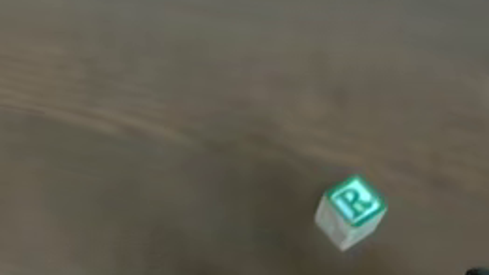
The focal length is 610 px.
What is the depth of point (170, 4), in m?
0.547
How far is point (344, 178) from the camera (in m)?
0.432
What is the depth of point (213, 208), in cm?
41.5
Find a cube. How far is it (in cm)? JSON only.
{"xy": [353, 206], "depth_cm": 38.3}
